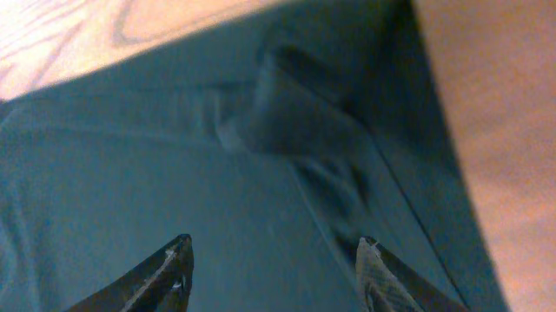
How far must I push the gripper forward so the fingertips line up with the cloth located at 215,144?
0.106 m ahead.
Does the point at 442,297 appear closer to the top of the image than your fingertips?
No.
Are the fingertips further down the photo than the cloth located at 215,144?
Yes.
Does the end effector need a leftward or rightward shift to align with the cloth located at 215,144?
Left!
